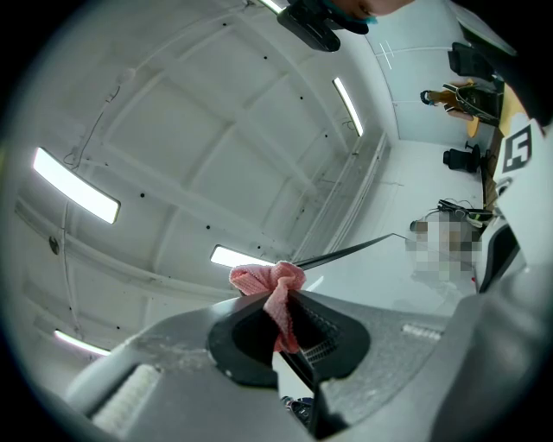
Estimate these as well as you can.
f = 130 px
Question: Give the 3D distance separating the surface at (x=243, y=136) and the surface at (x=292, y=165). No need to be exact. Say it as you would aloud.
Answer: one hundred one centimetres

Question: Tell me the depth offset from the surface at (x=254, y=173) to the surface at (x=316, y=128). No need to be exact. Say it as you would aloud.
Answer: thirty-four centimetres

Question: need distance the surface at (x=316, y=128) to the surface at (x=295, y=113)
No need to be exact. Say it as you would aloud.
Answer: sixty-two centimetres

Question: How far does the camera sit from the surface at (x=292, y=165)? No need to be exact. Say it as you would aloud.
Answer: two hundred thirty centimetres

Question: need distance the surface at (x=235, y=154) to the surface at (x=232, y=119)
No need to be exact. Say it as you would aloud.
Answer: fifty-four centimetres

